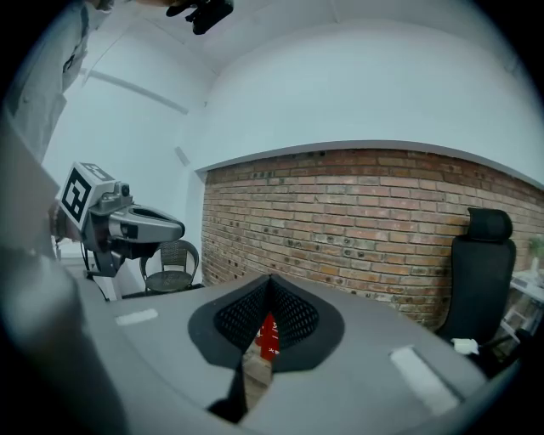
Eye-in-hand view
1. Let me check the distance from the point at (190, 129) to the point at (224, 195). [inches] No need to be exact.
36 inches.
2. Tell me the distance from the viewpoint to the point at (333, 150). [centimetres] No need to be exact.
70 centimetres.
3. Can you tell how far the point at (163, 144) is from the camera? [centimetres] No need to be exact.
97 centimetres.
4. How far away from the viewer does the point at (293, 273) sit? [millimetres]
803 millimetres.
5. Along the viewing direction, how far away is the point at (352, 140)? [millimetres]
521 millimetres.
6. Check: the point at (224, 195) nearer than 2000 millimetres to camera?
Yes.
